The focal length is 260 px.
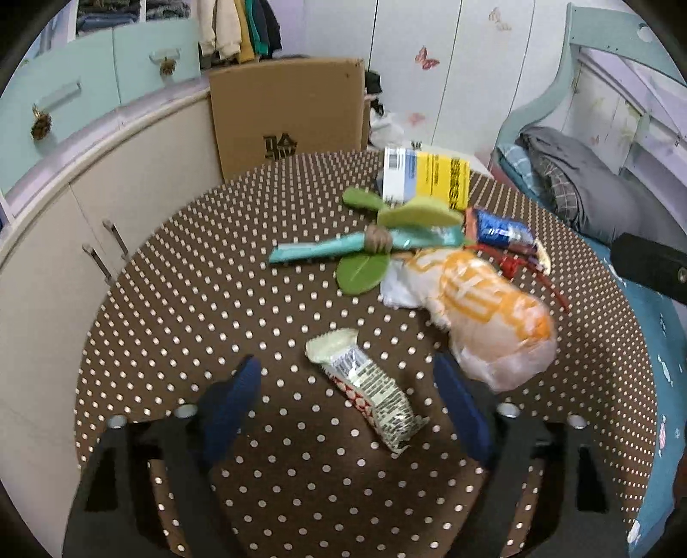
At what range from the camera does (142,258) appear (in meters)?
0.185

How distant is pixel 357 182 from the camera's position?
274 mm

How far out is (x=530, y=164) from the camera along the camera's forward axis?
98.6 centimetres

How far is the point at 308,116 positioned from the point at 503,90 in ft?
3.734

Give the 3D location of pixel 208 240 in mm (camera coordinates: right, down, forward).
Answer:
(-117, -39, 201)

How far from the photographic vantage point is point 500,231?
20.7cm

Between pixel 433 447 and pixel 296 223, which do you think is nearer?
pixel 433 447

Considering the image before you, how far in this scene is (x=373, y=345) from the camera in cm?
15.1

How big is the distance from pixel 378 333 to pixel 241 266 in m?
0.110

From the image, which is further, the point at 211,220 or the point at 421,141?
the point at 421,141

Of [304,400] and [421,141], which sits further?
[421,141]

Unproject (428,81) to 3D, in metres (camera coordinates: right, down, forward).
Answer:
(0.414, -1.035, 0.983)

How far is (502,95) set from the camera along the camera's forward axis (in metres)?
0.940

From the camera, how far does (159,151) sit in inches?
17.82

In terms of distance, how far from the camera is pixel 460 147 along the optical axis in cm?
124.0

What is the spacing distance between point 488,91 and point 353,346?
1523 mm

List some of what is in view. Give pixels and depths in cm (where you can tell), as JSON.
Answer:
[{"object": "yellow-and-white pack", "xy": [425, 180], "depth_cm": 23.9}, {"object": "round dotted table", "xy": [180, 300], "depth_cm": 16.1}, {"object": "red string", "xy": [515, 262]}, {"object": "crinkled snack-bar wrapper", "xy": [365, 386], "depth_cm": 12.6}, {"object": "blue snack packet", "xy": [498, 227], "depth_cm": 20.9}, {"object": "orange-and-white plastic bag", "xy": [485, 317], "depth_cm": 11.3}]

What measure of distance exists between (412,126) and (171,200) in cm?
121.3
